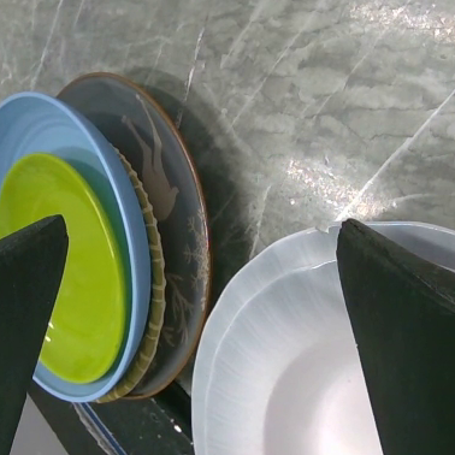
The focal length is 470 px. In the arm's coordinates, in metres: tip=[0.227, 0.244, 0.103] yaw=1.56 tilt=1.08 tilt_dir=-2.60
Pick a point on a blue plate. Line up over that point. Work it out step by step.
Blue plate: at (28, 124)
Going straight down, the gripper lands at: (349, 208)
Gap right in the picture ≈ -0.211 m
Gap up in the picture ≈ 0.046 m
Picture right, in the arm's axes = (cos(yaw), sin(yaw)) = (cos(1.56), sin(1.56)) = (0.011, 1.000)
Picture up, in the arm's axes = (-sin(yaw), cos(yaw)) = (-1.000, 0.011)
Move = gap right * picture right + gap up * picture up = -0.211 * (0.011, 1.000) + 0.046 * (-1.000, 0.011) = (-0.048, -0.210) m
Goal = tip + move = (0.227, 0.244) + (-0.048, -0.210) = (0.179, 0.034) m
Length of the move = sqrt((-0.048)^2 + (-0.210)^2) = 0.215 m
Lined up already (within 0.02 m)? 0.215 >= 0.02, so no
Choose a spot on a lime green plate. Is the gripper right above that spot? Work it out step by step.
Lime green plate: at (41, 185)
Going straight down, the gripper lands at: (349, 208)
Gap right in the picture ≈ -0.194 m
Gap up in the picture ≈ 0.004 m
Picture right, in the arm's axes = (cos(yaw), sin(yaw)) = (cos(1.56), sin(1.56)) = (0.011, 1.000)
Picture up, in the arm's axes = (-sin(yaw), cos(yaw)) = (-1.000, 0.011)
Move = gap right * picture right + gap up * picture up = -0.194 * (0.011, 1.000) + 0.004 * (-1.000, 0.011) = (-0.006, -0.194) m
Goal = tip + move = (0.227, 0.244) + (-0.006, -0.194) = (0.221, 0.050) m
Length of the move = sqrt((-0.006)^2 + (-0.194)^2) = 0.194 m
Lined up (within 0.02 m)? 0.194 >= 0.02, so no
